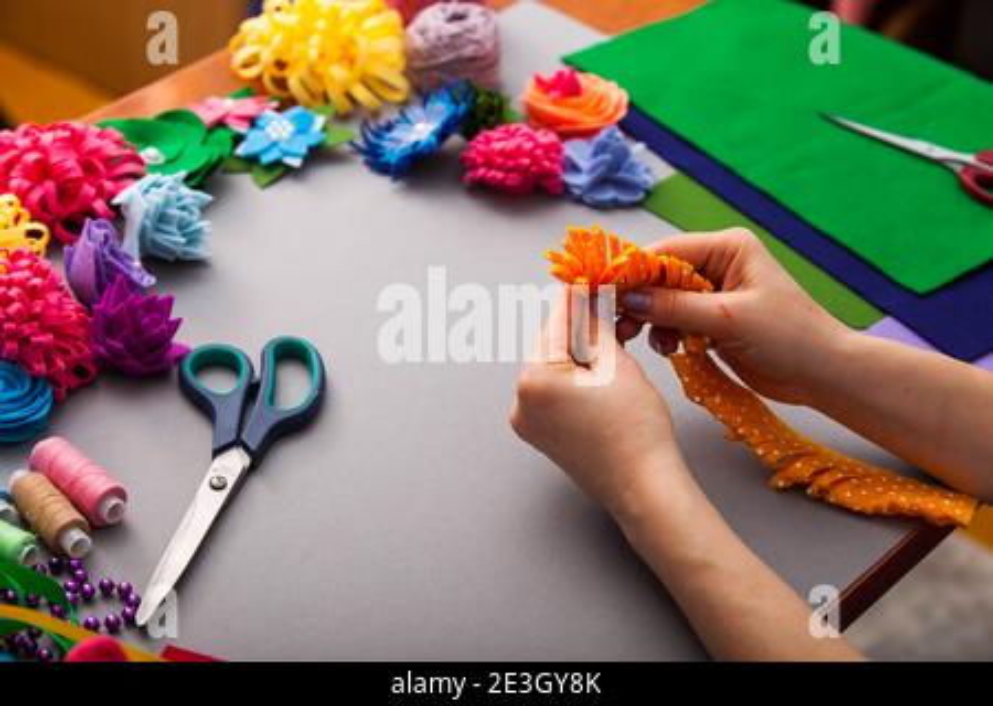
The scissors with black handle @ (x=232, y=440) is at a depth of 99 cm.
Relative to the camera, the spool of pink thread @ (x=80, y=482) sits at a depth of 96 cm.
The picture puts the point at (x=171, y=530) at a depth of 96 cm.
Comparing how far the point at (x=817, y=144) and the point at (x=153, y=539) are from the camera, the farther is the point at (x=817, y=144).
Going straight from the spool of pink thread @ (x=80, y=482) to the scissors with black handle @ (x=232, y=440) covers 9 cm.
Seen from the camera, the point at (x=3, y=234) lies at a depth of 108 cm.
